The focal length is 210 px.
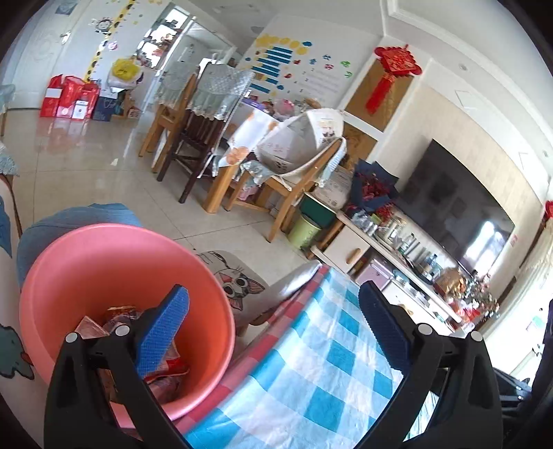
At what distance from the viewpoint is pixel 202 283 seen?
0.234 metres

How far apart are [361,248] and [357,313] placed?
1115mm

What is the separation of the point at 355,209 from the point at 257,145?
0.855 metres

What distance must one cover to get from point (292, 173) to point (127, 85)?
2555 mm

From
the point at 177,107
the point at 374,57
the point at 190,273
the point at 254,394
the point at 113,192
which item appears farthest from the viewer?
the point at 374,57

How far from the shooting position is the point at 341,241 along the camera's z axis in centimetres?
152.0

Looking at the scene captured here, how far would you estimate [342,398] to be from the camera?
0.211 metres

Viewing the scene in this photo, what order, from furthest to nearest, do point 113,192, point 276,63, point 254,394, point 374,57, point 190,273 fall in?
1. point 276,63
2. point 374,57
3. point 113,192
4. point 190,273
5. point 254,394

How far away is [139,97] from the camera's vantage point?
2.366 metres

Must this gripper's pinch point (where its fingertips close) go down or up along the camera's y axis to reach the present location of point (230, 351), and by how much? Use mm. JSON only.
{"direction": "down", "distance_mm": 78}

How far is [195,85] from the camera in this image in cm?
114.6

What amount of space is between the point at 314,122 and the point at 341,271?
42.47 inches

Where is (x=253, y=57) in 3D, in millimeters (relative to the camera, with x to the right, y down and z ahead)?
(-238, -2075, 2009)

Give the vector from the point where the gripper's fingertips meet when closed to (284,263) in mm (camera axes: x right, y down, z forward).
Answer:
(81, 227, 1307)

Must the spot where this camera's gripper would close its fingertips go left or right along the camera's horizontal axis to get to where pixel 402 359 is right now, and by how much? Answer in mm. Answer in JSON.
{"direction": "right", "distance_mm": 51}

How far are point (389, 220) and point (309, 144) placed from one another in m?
0.851

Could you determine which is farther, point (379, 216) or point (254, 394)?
point (379, 216)

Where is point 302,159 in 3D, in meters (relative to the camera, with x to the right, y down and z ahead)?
(0.201, -0.449, 1.389)

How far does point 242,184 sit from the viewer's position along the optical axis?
1.556m

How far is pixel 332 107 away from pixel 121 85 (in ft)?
8.544

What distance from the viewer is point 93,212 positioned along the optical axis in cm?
23.6

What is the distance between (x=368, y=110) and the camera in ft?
5.107

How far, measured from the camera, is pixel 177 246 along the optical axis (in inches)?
9.62

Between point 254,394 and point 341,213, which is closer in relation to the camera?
point 254,394

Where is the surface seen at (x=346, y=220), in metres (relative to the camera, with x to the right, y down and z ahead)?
(0.536, -0.034, 1.485)

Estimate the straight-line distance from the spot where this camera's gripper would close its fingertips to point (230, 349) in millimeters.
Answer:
93

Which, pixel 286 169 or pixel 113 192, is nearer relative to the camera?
pixel 113 192
